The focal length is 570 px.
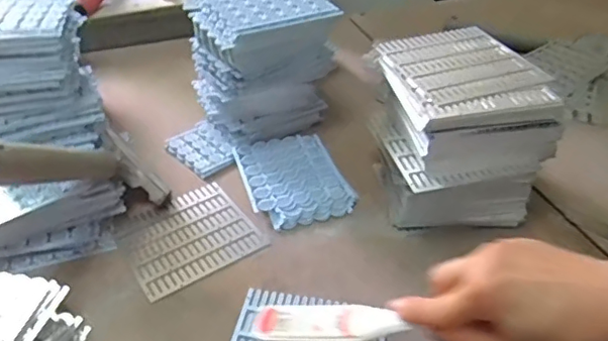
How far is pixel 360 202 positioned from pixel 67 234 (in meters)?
0.263

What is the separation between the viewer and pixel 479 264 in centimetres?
34.8

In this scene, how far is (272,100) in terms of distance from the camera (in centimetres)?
59.0

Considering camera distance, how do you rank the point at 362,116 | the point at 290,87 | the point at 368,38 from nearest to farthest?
the point at 290,87
the point at 362,116
the point at 368,38

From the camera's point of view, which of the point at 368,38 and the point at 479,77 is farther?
the point at 368,38

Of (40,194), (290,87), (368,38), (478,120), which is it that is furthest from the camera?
(368,38)

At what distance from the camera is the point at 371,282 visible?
0.461 metres

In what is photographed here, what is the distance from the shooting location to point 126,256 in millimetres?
486

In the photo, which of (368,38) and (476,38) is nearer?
(476,38)

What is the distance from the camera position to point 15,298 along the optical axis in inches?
16.36

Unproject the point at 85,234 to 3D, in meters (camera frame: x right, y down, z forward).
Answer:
(-0.191, 0.056, 0.498)

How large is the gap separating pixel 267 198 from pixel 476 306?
0.792ft

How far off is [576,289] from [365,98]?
39.7 centimetres

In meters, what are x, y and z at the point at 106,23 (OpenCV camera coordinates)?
(-0.274, -0.204, 0.791)

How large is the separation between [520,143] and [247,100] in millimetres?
261

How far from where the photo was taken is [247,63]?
51.8 centimetres

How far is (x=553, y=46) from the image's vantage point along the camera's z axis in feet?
2.327

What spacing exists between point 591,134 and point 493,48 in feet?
0.585

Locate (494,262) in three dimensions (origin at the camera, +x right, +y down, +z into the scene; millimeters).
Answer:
(114, 55, 341)

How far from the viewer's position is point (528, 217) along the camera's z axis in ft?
1.685

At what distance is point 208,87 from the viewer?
22.55 inches

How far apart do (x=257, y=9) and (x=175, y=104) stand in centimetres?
22.8

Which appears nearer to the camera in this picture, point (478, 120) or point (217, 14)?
point (478, 120)
